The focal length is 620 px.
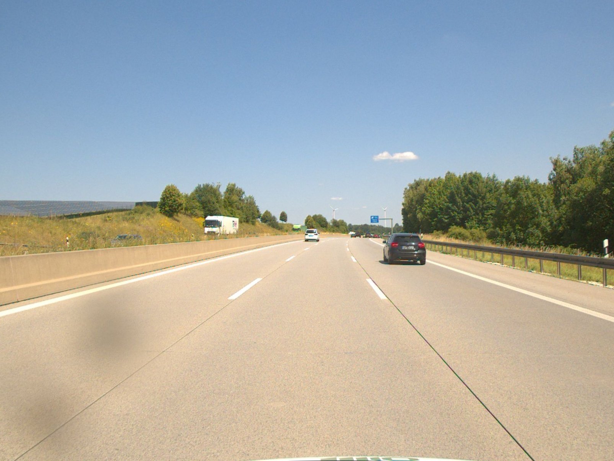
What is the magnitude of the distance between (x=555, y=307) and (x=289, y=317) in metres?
5.74

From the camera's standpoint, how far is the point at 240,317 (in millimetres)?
10971

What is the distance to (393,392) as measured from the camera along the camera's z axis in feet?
19.4

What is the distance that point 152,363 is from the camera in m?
7.22

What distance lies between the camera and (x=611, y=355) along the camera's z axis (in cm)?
771

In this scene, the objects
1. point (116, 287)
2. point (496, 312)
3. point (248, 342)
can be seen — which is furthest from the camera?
point (116, 287)

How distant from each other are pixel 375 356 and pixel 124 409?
3291 mm

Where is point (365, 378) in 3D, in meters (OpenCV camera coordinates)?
(0.61, 1.47, 6.43)

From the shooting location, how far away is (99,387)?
614 cm

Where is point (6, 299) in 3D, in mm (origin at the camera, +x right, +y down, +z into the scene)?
(-5965, 1310, 12635)

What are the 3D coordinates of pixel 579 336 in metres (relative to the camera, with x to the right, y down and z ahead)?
(4.10, 1.51, 9.14)

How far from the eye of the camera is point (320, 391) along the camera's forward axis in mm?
5963

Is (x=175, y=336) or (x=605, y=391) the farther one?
(x=175, y=336)

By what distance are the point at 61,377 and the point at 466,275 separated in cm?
1710

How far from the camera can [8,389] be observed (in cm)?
602

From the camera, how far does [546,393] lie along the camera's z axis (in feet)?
19.2

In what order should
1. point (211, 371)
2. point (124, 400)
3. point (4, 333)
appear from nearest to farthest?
point (124, 400)
point (211, 371)
point (4, 333)

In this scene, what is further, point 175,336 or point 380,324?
point 380,324

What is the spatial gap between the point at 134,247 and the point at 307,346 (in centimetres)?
1437

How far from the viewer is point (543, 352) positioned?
7.83 metres

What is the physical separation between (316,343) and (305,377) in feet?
6.51

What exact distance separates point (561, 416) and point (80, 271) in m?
14.0
